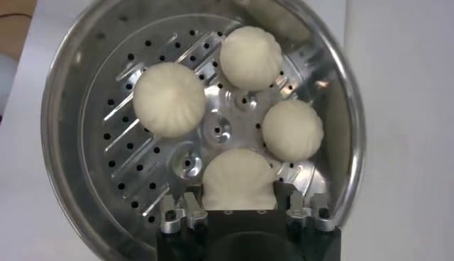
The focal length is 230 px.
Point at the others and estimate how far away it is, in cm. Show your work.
Pixel: (169, 98)
Endpoints: (142, 73), (195, 126)
Size in pixels = sqrt((195 - 142)^2 + (126 - 73)^2) = 75 px
Real size ≈ 7.1 cm
Distance from the camera = focal length * real size / size in pixels = 230 * 7.1 / 75 = 21.8 cm
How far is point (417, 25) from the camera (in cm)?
42.0
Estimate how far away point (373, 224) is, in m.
0.444
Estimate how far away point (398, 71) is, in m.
0.432
